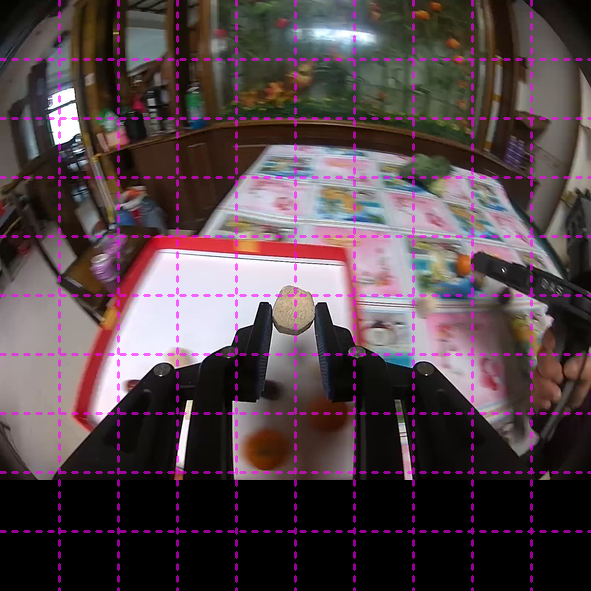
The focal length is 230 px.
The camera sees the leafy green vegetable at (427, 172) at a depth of 43.8 centimetres.
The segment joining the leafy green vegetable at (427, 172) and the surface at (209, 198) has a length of 140.7 centimetres.
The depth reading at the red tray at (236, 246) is 27.7 centimetres.
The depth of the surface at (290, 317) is 11.1 centimetres.
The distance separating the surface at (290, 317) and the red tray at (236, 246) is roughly 18.3 centimetres.
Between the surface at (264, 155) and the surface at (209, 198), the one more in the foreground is the surface at (264, 155).
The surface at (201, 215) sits 153.4 centimetres from the camera.
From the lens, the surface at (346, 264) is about 26.2 centimetres away.
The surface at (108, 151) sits 119.4 centimetres from the camera.
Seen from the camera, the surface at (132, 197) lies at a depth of 138.7 centimetres.
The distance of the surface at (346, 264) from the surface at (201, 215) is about 148.3 centimetres.
